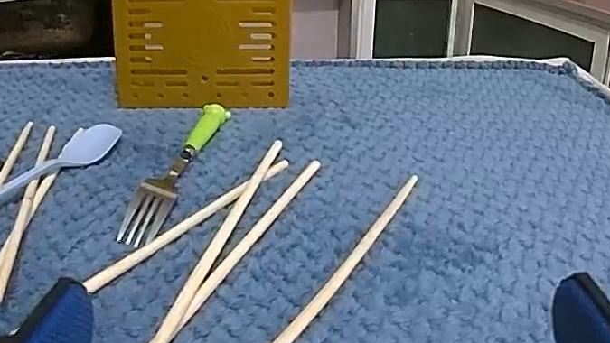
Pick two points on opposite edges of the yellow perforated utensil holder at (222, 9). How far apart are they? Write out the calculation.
Actual size: about 14.8 cm
Edges: (113, 10), (290, 9)
Size in pixels = sqrt((290 - 113)^2 + (10 - 9)^2) = 177 px
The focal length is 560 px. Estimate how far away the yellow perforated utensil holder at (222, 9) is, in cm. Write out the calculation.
Depth = focal length * actual size / size in pixels = 560 * 14.8 / 177 = 46.8 cm
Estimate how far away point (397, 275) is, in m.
0.27
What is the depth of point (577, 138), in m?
0.44
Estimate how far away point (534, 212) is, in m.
0.33
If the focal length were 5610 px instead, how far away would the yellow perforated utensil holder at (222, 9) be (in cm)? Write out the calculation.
Depth = focal length * actual size / size in pixels = 5610 * 14.8 / 177 = 469.1 cm
